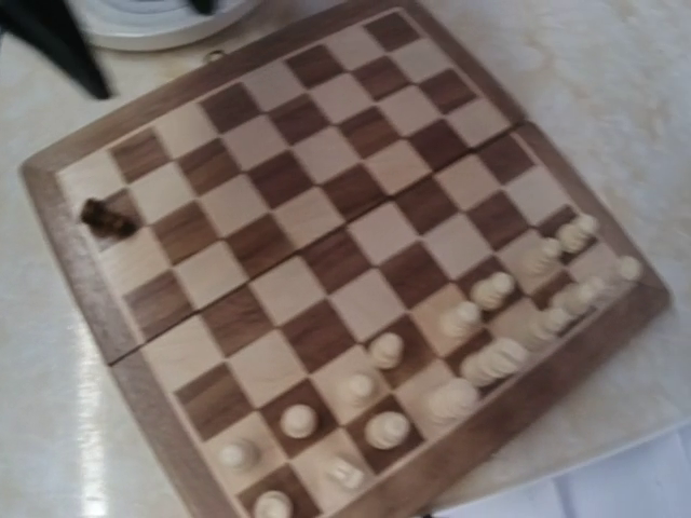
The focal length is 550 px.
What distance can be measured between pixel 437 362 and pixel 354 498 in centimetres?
7.9

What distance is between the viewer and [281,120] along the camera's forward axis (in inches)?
12.74

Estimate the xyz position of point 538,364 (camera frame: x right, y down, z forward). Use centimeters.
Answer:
(10.5, 5.6, 28.0)

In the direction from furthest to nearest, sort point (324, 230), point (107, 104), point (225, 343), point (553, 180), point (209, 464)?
point (107, 104), point (553, 180), point (324, 230), point (225, 343), point (209, 464)

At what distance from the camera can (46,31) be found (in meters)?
0.174

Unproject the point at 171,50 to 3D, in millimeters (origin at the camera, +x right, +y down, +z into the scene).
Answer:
(-120, -149, 368)

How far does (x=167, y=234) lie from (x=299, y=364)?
3.97 inches

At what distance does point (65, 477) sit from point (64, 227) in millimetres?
138

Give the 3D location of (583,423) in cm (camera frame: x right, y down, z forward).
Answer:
(14.0, 9.4, 29.4)

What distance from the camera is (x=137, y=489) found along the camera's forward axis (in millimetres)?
266

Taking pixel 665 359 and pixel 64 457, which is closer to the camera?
pixel 64 457

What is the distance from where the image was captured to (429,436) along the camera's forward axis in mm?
264

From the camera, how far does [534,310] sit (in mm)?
291

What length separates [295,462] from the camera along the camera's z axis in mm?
255

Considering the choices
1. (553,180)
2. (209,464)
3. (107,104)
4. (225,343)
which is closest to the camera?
(209,464)

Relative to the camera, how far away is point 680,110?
0.384 metres

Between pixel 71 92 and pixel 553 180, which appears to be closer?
pixel 553 180

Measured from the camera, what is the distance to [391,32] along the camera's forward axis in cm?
35.5

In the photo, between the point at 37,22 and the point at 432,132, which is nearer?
the point at 37,22

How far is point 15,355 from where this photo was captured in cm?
28.6

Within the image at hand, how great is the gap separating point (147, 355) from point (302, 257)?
0.313 ft

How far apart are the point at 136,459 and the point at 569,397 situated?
0.243m

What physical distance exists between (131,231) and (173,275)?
1.43 inches
